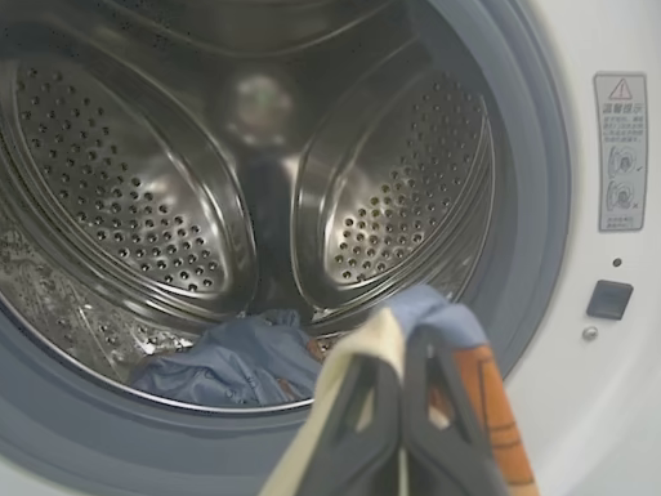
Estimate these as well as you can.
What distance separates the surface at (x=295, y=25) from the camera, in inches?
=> 23.3in
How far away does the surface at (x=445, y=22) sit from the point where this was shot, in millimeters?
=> 288mm
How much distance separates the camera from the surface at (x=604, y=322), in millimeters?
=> 331mm
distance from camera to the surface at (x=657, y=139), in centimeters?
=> 29.4cm
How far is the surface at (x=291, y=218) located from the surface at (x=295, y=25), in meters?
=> 0.194m
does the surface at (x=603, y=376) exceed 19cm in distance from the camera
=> Yes
